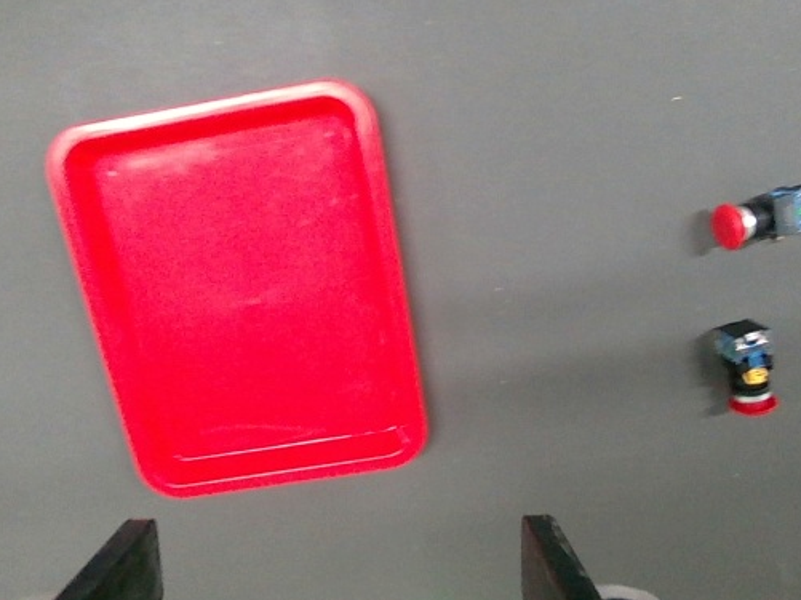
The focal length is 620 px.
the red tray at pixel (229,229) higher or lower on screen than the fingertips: Higher.
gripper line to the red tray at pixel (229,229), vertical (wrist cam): Up 110 millimeters.
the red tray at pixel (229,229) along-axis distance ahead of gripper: 378 millimeters.
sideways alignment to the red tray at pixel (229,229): Left 121 millimeters.
